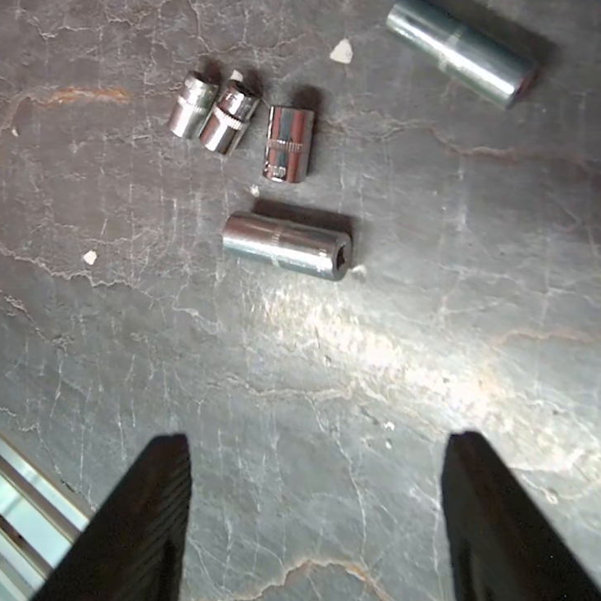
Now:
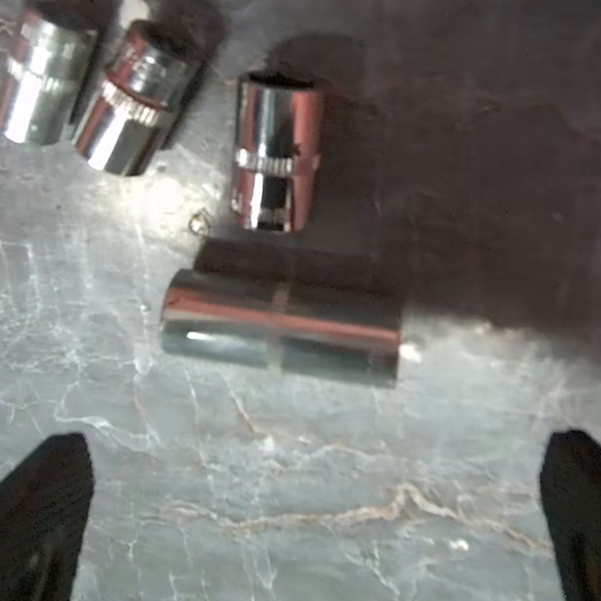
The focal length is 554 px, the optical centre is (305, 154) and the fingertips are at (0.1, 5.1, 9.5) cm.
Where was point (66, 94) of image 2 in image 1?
[201, 114]
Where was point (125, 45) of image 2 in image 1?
[228, 91]
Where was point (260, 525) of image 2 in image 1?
[271, 396]
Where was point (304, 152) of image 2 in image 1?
[295, 140]
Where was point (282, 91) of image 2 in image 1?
[287, 109]
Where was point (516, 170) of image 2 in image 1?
[412, 164]
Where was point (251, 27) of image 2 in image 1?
[286, 86]
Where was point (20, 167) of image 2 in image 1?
[177, 156]
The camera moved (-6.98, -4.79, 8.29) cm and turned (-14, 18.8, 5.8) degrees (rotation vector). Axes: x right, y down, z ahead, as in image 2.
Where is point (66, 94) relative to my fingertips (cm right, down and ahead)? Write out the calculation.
Match in image 1: (201, 114)
Lens distortion: small
Corrected for the turn = (201, 114) rotated by (14, -18.8, -5.8) degrees = (-32, -20)
Disparity in y = -20 − 94 = -114 px
Pixels from centre = -20 − 154 = -174 px
Depth = (focal length × move down − pixels from centre × move ahead) ÷ disparity = (554 × (-4.79) − (-174) × 8.29) ÷ (-114) = (-2653.66 − (-1442.46)) ÷ (-114) = -1211.2 ÷ (-114) = 10.6 cm
Right of the camera = (x − centre x) × depth ÷ focal length = (66 − 305) × 10.6 ÷ 554 = -4.6 cm
Down from the camera = (y − centre y) × depth ÷ focal length = (94 − 154) × 10.6 ÷ 554 = -1.1 cm
Offset = (right, down, depth) − fingertips = (-4.6, -1.1, 10.6) − (0.1, 5.1, 9.5) = (-4.7, -6.2, 1.1) cm
Is that point where the fingertips would close? no
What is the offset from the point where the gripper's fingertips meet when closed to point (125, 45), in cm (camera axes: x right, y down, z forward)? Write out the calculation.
Match in image 1: (228, 91)
Lens distortion: small
Corrected for the turn = (228, 91) rotated by (14, -18.8, -5.8) degrees = (-2, -50)
Disparity in x = -2 − 125 = -127 px
Pixels from centre = -2 − 305 = -307 px
Depth = (focal length × move right − pixels from centre × move ahead) ÷ disparity = (554 × (-6.98) − (-307) × 8.29) ÷ (-127) = (-3866.92 − (-2545.03)) ÷ (-127) = -1321.89 ÷ (-127) = 10.4 cm
Right of the camera = (x − centre x) × depth ÷ focal length = (125 − 305) × 10.4 ÷ 554 = -3.4 cm
Down from the camera = (y − centre y) × depth ÷ focal length = (45 − 154) × 10.4 ÷ 554 = -2.0 cm
Offset = (right, down, depth) − fingertips = (-3.4, -2.0, 10.4) − (0.1, 5.1, 9.5) = (-3.5, -7.1, 0.9) cm
Is that point where the fingertips would close? no
